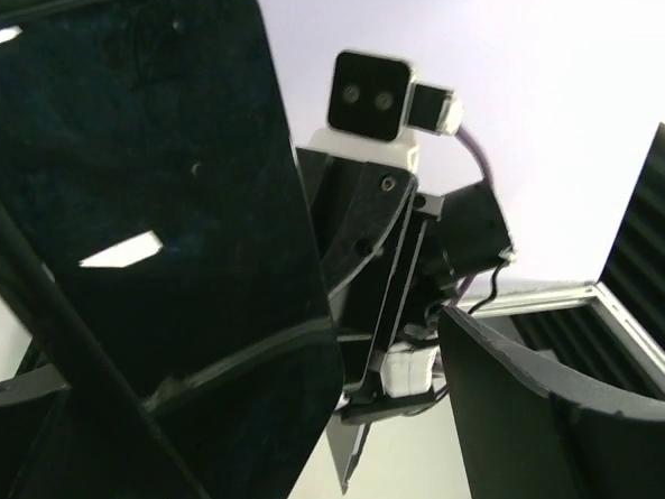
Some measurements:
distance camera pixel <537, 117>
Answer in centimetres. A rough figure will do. 69 centimetres
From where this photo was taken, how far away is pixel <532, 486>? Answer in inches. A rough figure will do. 3 inches
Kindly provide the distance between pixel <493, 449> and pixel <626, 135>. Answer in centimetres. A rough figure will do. 83 centimetres
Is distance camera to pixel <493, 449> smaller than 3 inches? no
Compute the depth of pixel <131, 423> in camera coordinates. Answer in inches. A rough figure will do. 4 inches
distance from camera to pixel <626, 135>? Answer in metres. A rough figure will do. 0.74 metres
